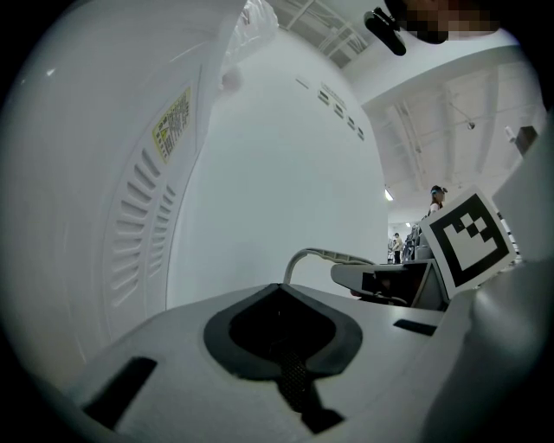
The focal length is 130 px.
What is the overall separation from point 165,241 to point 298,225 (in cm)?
31.1

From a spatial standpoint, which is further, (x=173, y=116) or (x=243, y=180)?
(x=243, y=180)

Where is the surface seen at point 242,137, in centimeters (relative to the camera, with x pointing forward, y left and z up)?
(30.7, 9.0, 22.3)

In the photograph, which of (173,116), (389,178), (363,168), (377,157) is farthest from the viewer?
(389,178)

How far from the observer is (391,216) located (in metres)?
4.904

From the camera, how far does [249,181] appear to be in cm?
30.7

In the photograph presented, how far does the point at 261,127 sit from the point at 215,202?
0.876 ft

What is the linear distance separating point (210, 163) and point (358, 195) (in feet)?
2.143

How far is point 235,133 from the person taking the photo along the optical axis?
298 millimetres

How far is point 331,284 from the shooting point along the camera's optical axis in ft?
1.407

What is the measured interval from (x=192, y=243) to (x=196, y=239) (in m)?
0.011

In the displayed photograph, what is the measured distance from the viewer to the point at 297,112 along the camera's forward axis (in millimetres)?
433

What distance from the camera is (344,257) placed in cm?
15.9

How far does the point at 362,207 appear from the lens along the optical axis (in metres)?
0.600

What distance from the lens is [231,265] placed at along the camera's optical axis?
0.268 meters

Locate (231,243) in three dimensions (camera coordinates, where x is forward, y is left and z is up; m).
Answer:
(0.273, 0.098, -0.050)

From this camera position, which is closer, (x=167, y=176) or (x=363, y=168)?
(x=167, y=176)
